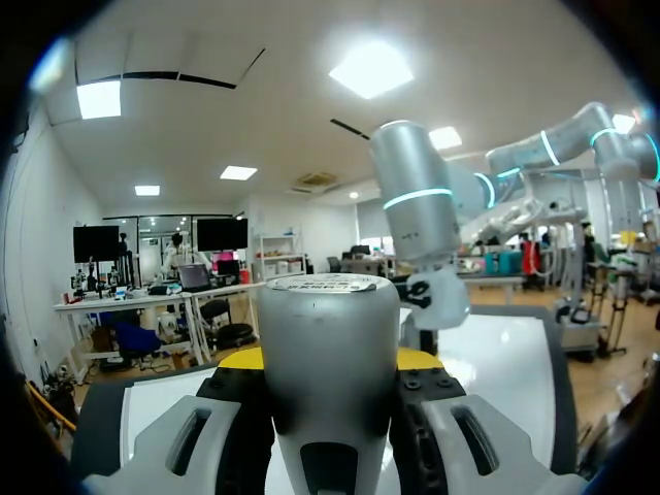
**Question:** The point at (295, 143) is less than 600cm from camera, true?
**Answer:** Yes.

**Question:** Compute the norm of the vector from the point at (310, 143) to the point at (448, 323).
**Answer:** About 329cm.

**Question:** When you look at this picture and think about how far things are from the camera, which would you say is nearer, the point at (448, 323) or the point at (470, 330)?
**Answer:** The point at (448, 323) is nearer the lens.

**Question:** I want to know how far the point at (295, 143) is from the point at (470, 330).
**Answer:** Roughly 321cm in a straight line.

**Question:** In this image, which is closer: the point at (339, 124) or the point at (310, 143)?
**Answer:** The point at (339, 124) is in front.

